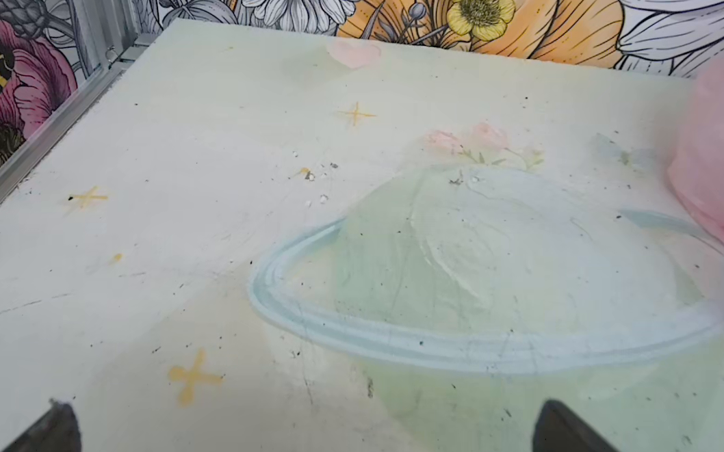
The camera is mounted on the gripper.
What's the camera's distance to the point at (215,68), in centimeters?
38.0 centimeters
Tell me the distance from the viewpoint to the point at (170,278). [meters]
0.239 meters
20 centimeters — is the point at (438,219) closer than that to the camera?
No
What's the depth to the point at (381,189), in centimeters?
30.1 centimeters
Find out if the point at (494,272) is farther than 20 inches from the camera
No
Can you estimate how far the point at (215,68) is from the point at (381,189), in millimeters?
192 millimeters
